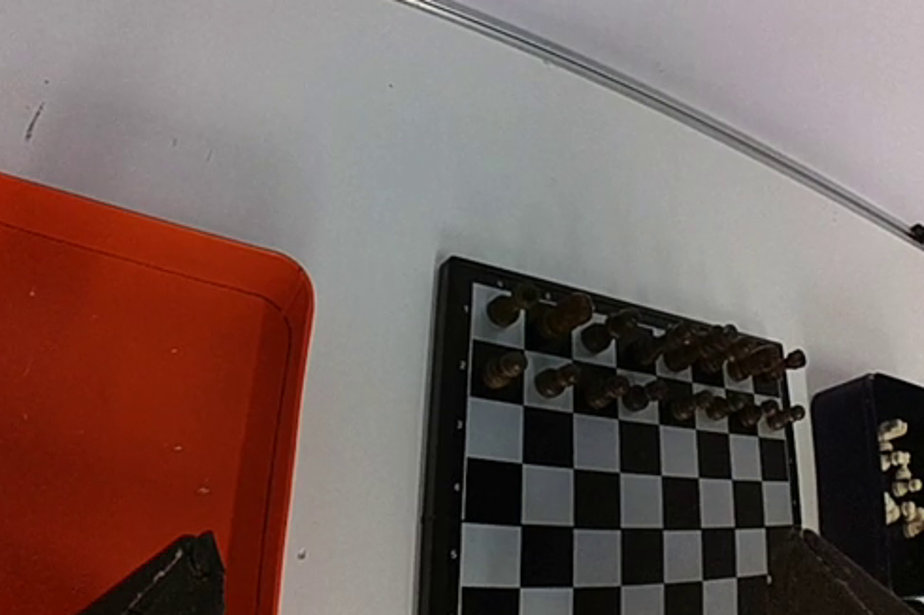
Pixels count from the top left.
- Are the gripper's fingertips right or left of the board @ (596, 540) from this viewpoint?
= left
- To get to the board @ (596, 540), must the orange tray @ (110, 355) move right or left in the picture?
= right
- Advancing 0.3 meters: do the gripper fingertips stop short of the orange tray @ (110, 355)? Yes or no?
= no
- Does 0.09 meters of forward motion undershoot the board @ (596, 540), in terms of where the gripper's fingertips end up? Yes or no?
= yes
